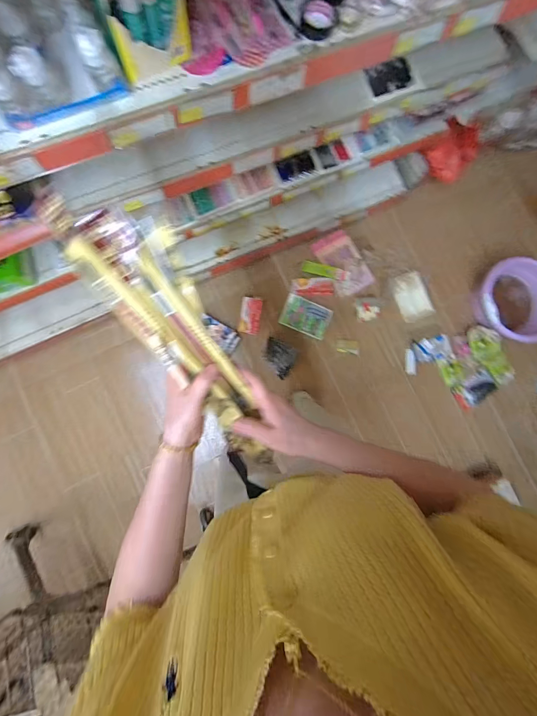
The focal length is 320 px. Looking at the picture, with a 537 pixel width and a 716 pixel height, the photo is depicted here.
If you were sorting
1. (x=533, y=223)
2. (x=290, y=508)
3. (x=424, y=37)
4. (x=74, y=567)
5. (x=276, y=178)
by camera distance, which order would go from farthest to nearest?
(x=533, y=223) > (x=74, y=567) > (x=276, y=178) > (x=424, y=37) > (x=290, y=508)

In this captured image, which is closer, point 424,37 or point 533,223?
point 424,37

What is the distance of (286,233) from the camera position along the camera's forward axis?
1.322 m

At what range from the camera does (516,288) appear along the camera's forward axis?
59.71 inches

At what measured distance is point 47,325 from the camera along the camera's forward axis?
118.6cm

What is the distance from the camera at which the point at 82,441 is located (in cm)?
137.2

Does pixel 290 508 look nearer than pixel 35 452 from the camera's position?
Yes

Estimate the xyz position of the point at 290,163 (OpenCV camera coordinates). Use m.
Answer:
(0.068, -0.623, 0.970)

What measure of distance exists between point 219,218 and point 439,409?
50.18 inches

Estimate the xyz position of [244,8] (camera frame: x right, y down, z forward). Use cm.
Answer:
(-3.9, -57.2, 47.1)

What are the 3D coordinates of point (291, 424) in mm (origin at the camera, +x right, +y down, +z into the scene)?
(28, 85, 428)

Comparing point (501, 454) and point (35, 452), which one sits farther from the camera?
point (501, 454)

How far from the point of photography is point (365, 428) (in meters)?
1.473

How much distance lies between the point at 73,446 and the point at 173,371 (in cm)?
127.4

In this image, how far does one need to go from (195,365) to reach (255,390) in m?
0.086

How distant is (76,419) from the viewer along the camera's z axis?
135.1 centimetres

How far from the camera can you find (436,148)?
47.22 inches

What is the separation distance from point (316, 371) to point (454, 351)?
65.1cm

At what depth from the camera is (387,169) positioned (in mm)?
1321

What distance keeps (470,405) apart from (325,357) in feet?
2.323

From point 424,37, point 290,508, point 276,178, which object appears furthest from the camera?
point 276,178

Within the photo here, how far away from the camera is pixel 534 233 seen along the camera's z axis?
1519mm

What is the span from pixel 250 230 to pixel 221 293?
30.7 centimetres
